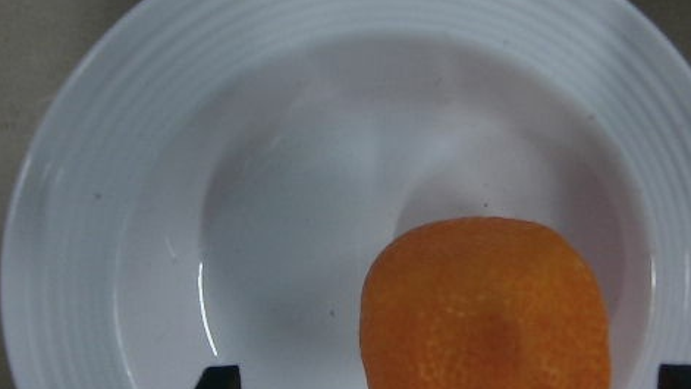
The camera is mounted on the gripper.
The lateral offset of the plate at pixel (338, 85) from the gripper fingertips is 3 centimeters to the left.
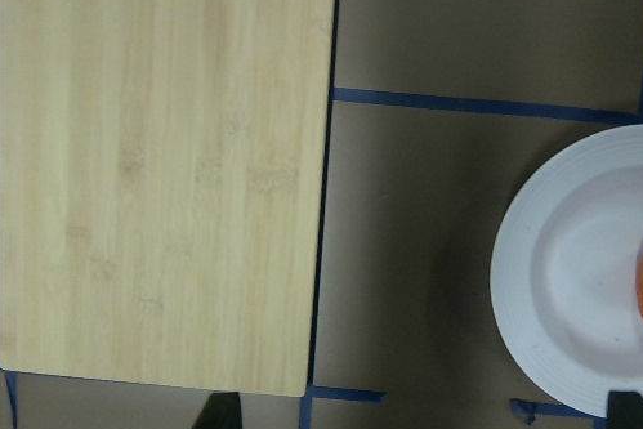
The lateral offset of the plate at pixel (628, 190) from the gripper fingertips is 18 centimeters to the right.
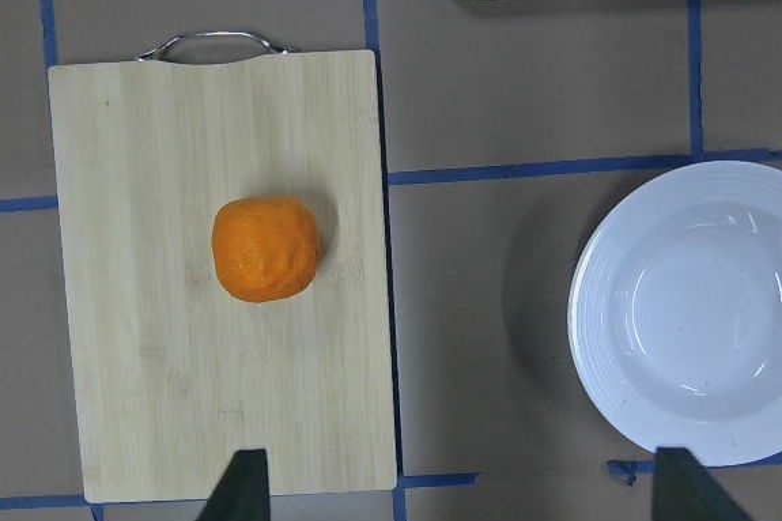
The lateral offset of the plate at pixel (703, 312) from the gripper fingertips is 22 centimeters to the right.
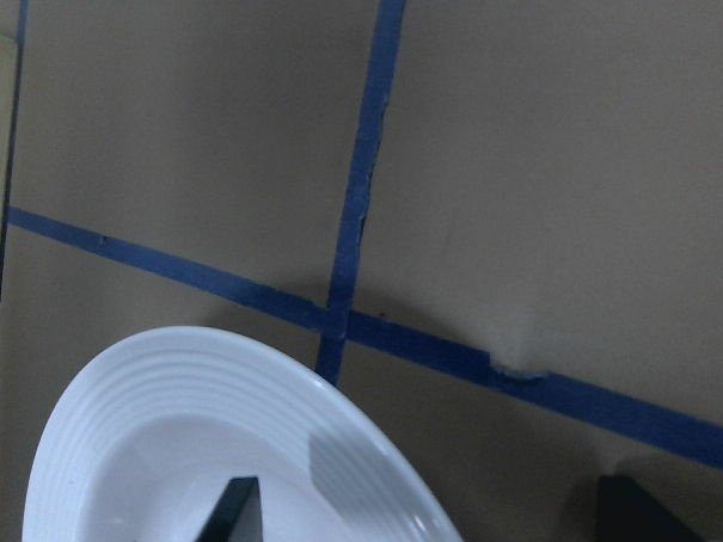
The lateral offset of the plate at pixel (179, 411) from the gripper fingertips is 8 centimeters to the left.
